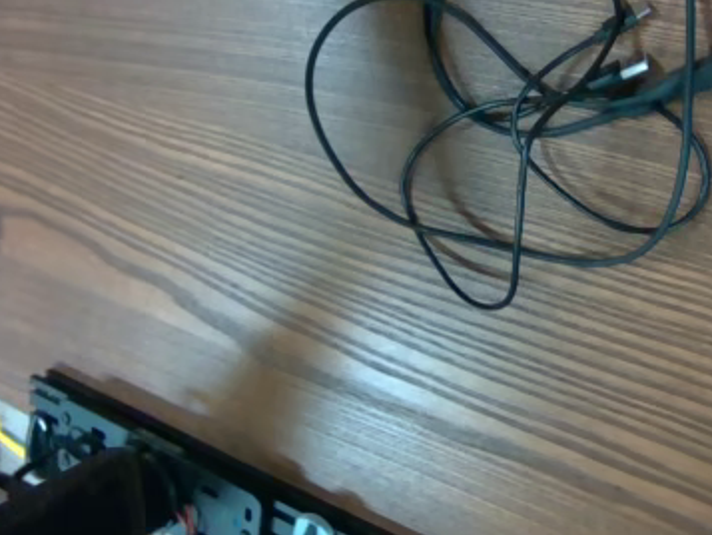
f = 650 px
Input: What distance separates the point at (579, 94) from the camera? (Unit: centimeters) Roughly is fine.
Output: 30 centimeters.
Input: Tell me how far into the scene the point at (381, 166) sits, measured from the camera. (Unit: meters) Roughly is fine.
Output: 0.38 meters.
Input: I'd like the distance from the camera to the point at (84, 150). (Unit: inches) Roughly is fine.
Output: 20 inches.
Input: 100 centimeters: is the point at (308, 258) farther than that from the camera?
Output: No.
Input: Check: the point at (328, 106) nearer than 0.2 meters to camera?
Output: No.
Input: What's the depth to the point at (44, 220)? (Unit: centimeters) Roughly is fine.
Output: 55 centimeters.
